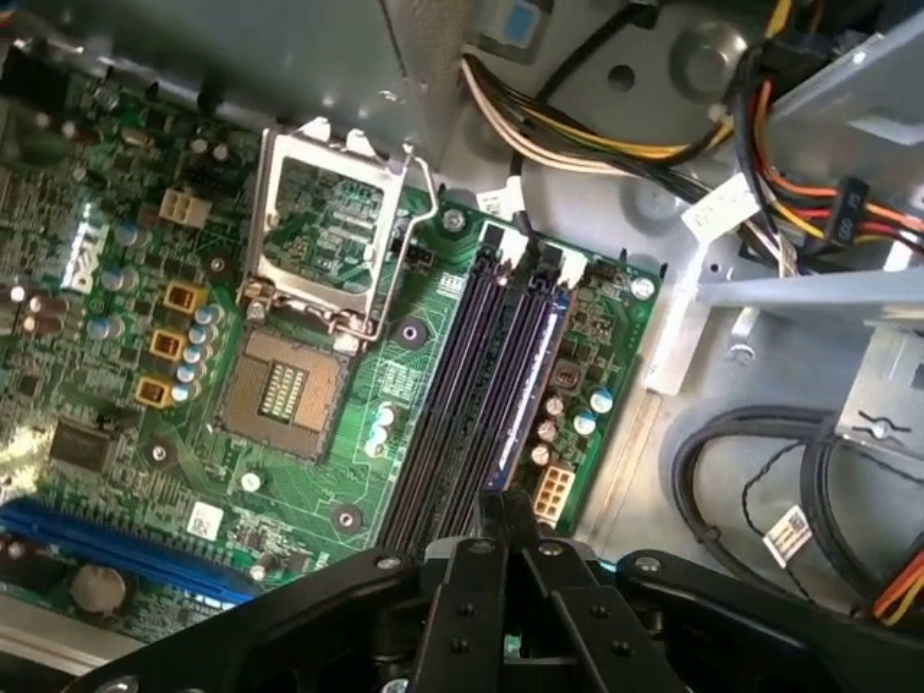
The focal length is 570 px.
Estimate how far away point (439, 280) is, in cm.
20.8
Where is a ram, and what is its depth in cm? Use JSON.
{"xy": [533, 378], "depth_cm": 19.8}
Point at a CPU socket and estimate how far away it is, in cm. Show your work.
Position in the image: (282, 391)
Opposite edges: (229, 374), (336, 413)
Size in pixels = sqrt((336 - 229)^2 + (413 - 374)^2) = 114 px
Real size: about 4.2 cm
Depth = focal length * real size / size in pixels = 570 * 4.2 / 114 = 21.0 cm
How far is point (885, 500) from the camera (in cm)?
22.6
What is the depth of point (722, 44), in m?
0.208
